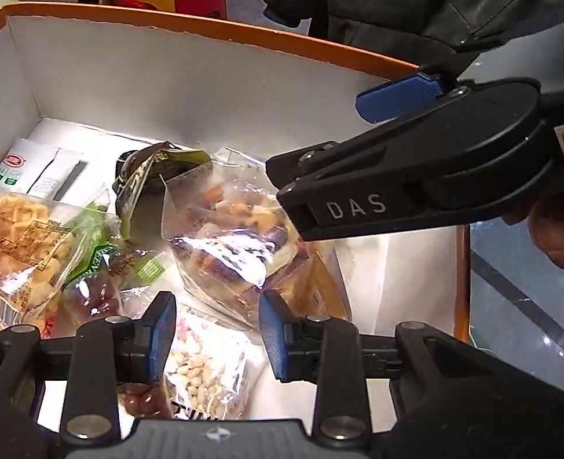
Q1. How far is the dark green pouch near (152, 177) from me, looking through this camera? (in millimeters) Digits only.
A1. 229

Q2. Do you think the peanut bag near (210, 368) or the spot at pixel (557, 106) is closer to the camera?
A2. spot at pixel (557, 106)

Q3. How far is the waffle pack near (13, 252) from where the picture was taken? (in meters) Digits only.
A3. 0.195

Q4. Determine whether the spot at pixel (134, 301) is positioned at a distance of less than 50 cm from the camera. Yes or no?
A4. Yes.

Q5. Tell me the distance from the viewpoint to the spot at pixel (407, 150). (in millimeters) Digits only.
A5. 109

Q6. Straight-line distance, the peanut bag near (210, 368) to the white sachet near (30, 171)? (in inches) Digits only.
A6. 7.8

